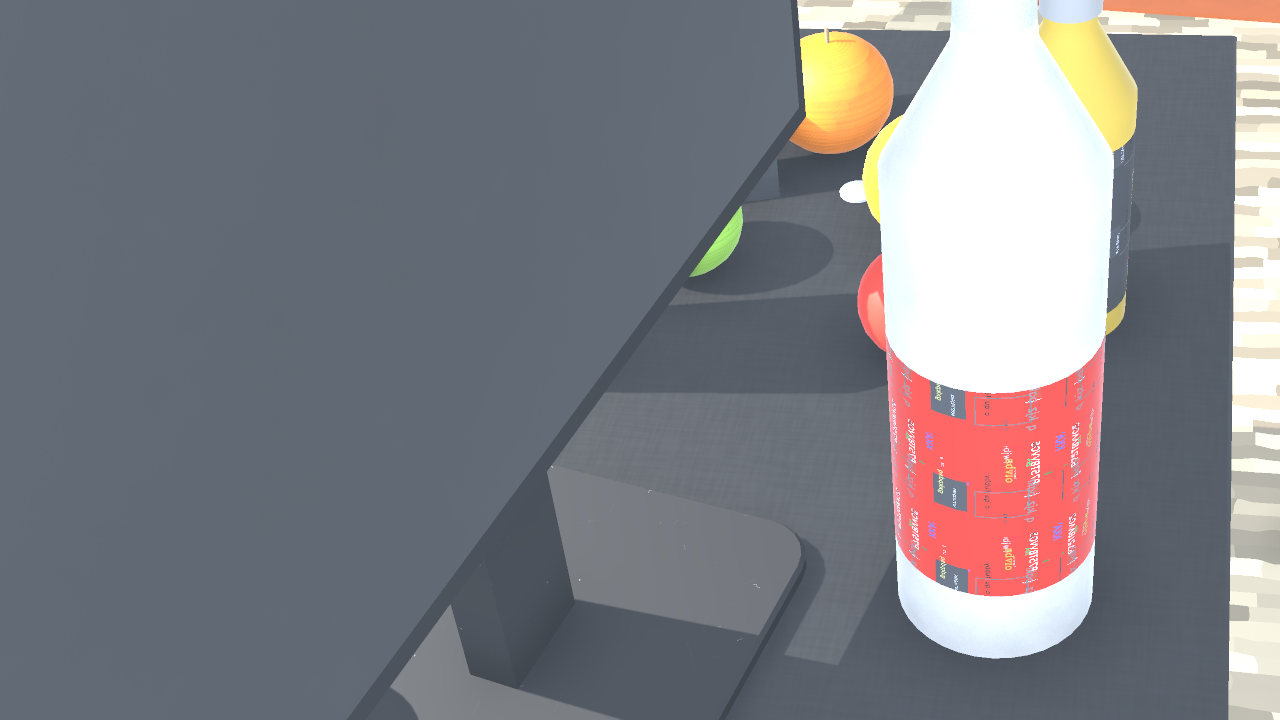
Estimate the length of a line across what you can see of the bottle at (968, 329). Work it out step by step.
Real size ≈ 8.5 cm
Edges: (885, 329), (1105, 329)
Size in the image = 1105 − 885 = 220 px
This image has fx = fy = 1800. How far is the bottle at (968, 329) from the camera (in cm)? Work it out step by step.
Distance = focal length × real size / size in the image = 1800 × 8.5 / 220 = 69.5 cm
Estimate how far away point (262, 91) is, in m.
0.543
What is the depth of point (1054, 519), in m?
0.746
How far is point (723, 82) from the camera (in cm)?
84.8
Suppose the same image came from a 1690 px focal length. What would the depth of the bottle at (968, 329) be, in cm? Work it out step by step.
Distance = focal length × real size / size in the image = 1690 × 8.5 / 220 = 65.3 cm
